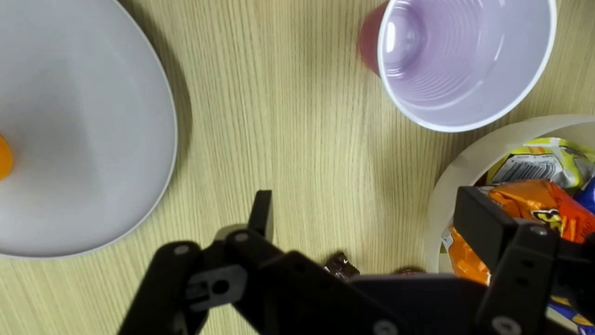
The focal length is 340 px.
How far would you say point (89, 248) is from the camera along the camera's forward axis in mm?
322

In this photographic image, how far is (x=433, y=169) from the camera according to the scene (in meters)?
0.327

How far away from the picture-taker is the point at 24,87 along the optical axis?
273 mm

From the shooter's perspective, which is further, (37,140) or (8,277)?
(8,277)

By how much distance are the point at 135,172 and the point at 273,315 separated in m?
0.248

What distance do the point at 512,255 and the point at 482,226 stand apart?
0.044m

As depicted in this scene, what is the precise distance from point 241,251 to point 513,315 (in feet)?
0.240

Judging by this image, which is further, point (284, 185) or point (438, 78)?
point (284, 185)

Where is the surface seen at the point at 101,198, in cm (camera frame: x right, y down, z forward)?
(-18.0, 2.8, 31.0)

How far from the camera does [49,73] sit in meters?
0.270

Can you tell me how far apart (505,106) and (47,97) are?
33.3cm

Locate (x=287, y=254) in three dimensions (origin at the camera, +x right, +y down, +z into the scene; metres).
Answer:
(-0.004, 0.025, 0.098)

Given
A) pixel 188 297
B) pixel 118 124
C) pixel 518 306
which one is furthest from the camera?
pixel 118 124

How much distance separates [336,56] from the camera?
287mm

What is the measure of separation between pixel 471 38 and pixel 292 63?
13.4 centimetres

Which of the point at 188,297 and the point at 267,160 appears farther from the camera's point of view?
the point at 267,160

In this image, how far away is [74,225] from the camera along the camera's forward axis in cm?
31.7

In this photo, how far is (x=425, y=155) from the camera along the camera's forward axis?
0.321 metres

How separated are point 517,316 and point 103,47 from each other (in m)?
0.304

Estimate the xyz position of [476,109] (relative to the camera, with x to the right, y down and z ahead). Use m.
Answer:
(0.107, -0.035, 0.206)

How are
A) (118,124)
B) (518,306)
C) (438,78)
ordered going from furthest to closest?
(118,124)
(438,78)
(518,306)

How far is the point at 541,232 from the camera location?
0.374ft

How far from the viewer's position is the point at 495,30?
208mm
